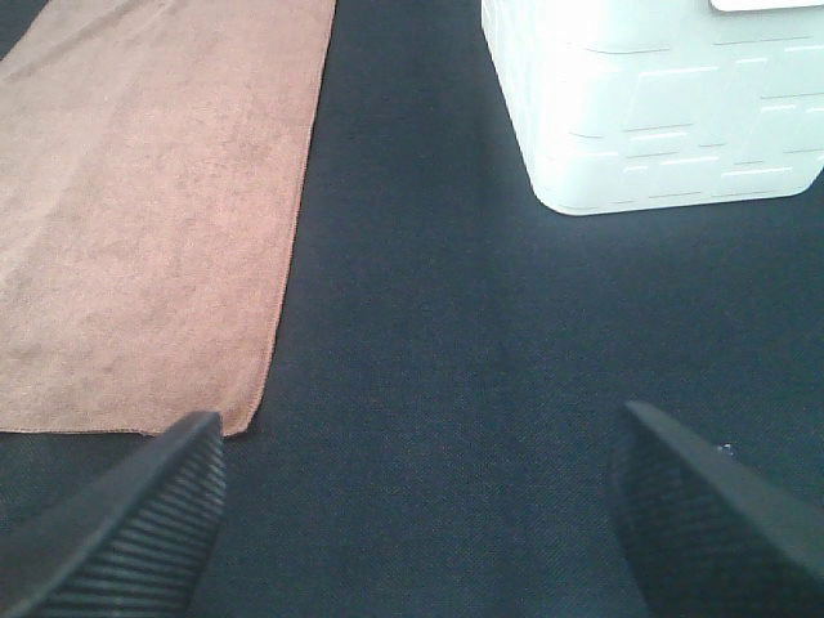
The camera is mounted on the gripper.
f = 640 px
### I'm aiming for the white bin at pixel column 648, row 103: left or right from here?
right

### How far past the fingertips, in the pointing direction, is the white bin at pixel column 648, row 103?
It's 0.250 m.

